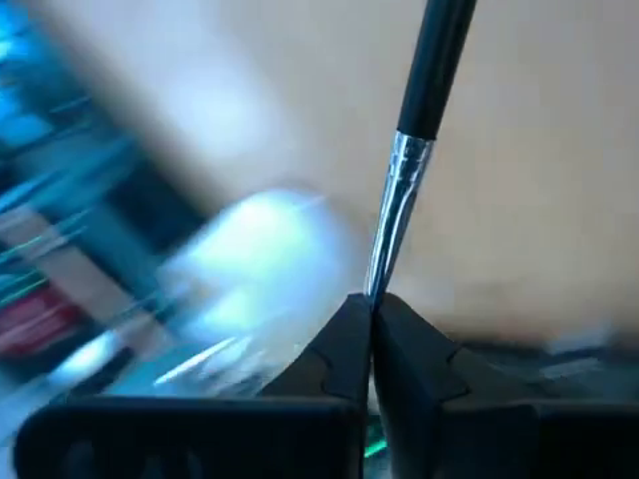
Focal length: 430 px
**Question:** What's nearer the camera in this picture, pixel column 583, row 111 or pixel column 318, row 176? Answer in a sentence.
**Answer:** Of the two, pixel column 583, row 111 and pixel column 318, row 176, the one nearest the camera is pixel column 583, row 111.

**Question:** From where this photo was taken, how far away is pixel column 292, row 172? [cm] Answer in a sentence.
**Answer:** The distance between the lens and pixel column 292, row 172 is 32.2 centimeters.

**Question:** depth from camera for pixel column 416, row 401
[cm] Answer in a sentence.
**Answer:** From where the picture was taken, pixel column 416, row 401 is about 6.7 centimeters away.

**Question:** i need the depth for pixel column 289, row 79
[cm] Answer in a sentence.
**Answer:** The distance from the camera to pixel column 289, row 79 is 25.7 centimeters.

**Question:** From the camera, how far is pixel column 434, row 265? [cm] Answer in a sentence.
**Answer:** The depth at pixel column 434, row 265 is 29.6 centimeters.

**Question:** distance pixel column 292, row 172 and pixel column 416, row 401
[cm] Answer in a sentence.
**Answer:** Pixel column 416, row 401 lies at a distance from pixel column 292, row 172 of about 26.8 centimeters.

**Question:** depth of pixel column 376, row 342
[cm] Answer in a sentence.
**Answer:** Seen from the camera, pixel column 376, row 342 lies at a depth of 8.8 centimeters.

